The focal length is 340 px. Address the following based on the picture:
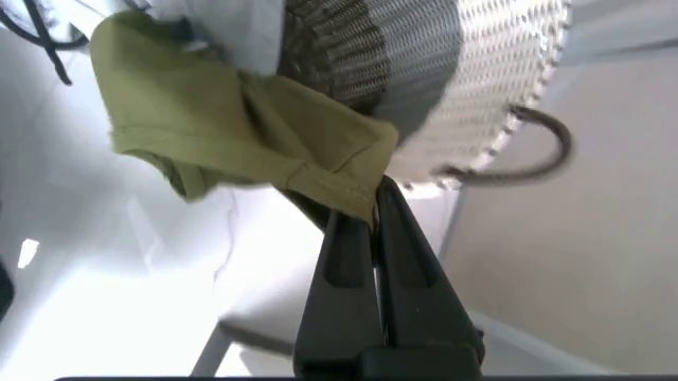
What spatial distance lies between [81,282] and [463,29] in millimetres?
733

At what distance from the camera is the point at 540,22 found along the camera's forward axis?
452 mm

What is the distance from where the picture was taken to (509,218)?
3.044 ft

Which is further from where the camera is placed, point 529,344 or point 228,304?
point 529,344

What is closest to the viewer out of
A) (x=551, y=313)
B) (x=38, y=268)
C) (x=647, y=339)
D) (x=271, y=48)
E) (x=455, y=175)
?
(x=455, y=175)

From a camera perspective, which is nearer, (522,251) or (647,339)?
(647,339)

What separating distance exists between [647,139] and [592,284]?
36.7cm

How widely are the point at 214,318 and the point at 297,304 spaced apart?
183 mm

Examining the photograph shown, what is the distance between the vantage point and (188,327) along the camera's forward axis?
65.1 centimetres

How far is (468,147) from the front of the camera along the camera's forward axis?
0.364 meters

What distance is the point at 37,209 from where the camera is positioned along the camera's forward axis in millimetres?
505

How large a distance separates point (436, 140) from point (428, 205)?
0.586 meters

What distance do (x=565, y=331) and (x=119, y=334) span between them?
91.0 cm

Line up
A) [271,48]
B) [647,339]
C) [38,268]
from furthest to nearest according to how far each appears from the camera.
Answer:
[647,339] > [38,268] > [271,48]

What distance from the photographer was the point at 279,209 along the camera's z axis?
2.344 feet

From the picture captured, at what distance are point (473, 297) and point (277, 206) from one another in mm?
589

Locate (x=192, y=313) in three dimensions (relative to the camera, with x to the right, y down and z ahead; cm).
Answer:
(-27.4, 23.5, 64.9)

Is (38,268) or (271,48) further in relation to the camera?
(38,268)

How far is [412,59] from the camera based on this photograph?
60.5 centimetres

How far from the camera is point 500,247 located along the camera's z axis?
35.99 inches

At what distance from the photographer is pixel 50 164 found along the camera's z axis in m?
0.506

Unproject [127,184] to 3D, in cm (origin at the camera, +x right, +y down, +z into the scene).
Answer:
(-34.4, -1.0, 56.1)

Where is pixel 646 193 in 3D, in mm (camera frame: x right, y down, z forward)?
(694, 5, 752)
